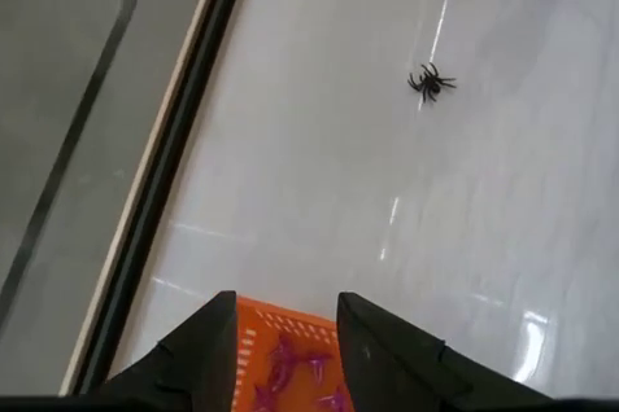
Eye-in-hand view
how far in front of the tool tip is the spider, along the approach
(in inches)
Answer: 9.5 inches
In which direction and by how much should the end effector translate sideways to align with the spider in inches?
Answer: right by 4.9 inches
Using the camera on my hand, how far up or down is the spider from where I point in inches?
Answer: up by 2.2 inches
